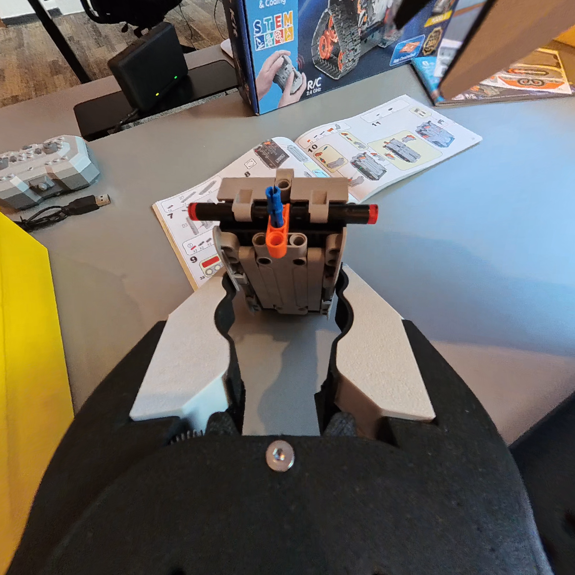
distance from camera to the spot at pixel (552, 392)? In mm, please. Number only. 162
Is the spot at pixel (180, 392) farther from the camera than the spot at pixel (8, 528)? No.
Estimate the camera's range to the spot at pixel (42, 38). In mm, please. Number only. 2416
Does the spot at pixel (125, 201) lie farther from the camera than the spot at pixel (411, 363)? Yes.
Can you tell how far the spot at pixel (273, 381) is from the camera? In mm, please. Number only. 175
